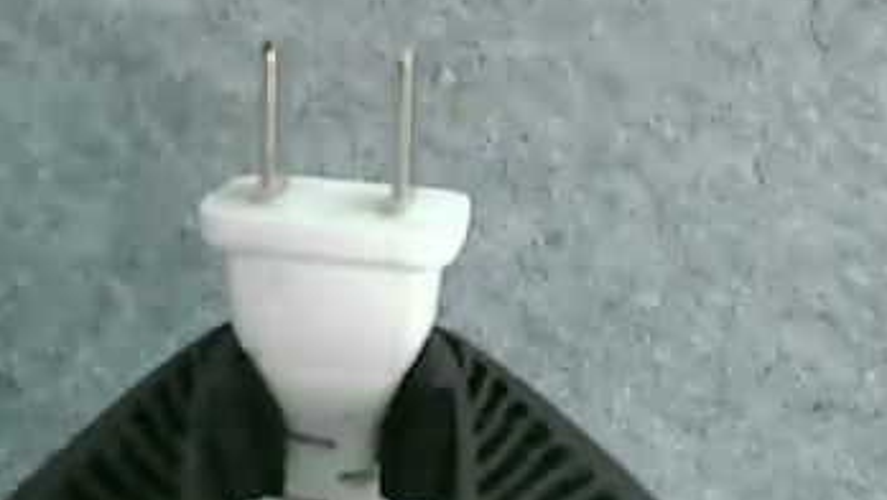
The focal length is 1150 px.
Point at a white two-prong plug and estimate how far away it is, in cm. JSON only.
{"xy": [332, 264], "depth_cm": 11.7}
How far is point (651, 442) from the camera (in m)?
0.256
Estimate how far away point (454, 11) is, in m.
0.317
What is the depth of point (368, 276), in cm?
11.8
